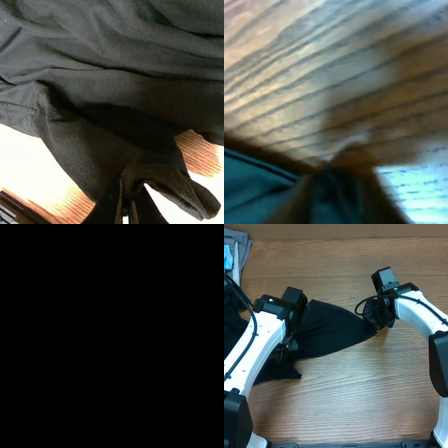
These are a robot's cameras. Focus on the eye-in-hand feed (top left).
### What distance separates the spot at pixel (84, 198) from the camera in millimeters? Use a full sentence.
The distance from the camera to the spot at pixel (84, 198) is 274 millimetres.

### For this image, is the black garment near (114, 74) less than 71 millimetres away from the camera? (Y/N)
N

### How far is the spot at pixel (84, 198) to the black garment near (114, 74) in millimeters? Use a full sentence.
As the crow flies, the spot at pixel (84, 198) to the black garment near (114, 74) is 181 millimetres.

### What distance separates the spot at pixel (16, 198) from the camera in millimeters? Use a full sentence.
In this image, the depth of the spot at pixel (16, 198) is roughly 335 millimetres.

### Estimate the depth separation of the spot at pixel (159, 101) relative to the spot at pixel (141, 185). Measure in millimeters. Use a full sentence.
The front-to-back separation from the spot at pixel (141, 185) back to the spot at pixel (159, 101) is 94 millimetres.

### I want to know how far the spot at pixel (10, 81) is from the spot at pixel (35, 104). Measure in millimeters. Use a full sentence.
The direct distance between the spot at pixel (10, 81) and the spot at pixel (35, 104) works out to 40 millimetres.

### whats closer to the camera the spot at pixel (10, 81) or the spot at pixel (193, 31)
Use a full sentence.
Between the spot at pixel (10, 81) and the spot at pixel (193, 31), the one closer to the camera is the spot at pixel (193, 31).

